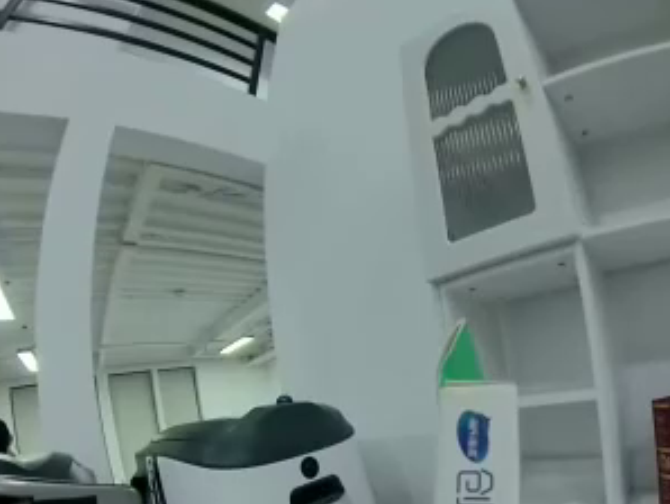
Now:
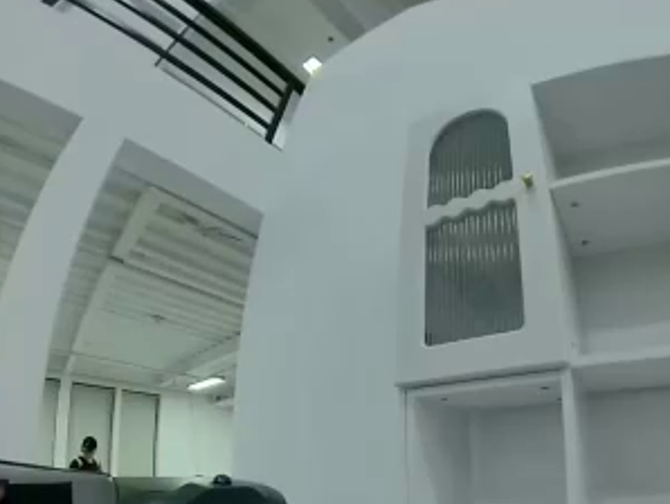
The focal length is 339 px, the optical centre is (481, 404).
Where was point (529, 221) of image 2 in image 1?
[528, 118]
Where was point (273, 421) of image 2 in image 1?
[315, 353]
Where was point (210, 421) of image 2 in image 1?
[248, 380]
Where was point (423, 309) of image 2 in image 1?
[443, 211]
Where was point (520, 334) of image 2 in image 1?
[532, 217]
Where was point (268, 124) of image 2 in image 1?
[248, 78]
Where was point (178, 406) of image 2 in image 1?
[214, 373]
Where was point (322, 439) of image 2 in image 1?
[364, 358]
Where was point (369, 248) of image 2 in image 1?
[378, 173]
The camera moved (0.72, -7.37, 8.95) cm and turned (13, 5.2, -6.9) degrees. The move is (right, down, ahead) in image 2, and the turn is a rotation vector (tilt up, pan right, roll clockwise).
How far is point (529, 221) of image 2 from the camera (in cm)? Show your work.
Same point in image 1: (528, 118)
Lens distortion: too large to triangulate
Depth by eye: about 52.4 cm
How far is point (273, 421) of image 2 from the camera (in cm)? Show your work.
Same point in image 1: (315, 353)
Lens distortion: too large to triangulate
Depth by eye: about 119.6 cm
